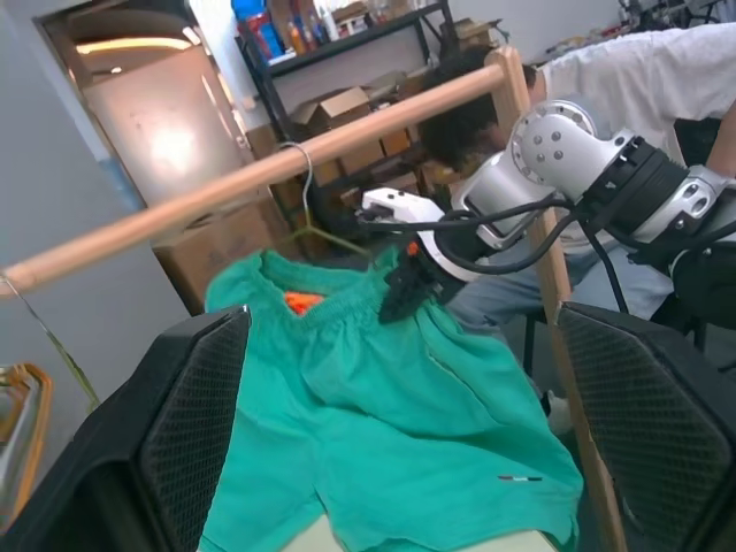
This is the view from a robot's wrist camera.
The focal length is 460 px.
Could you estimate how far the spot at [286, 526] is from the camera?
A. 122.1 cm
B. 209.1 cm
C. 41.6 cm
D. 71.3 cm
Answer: C.
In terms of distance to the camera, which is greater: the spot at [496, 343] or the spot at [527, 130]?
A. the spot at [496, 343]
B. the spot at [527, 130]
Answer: A.
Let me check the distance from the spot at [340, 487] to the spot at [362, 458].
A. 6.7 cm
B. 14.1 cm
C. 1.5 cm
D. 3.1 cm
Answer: D.
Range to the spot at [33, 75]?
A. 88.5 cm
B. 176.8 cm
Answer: A.
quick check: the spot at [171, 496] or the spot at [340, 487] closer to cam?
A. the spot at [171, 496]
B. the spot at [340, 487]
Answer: A.
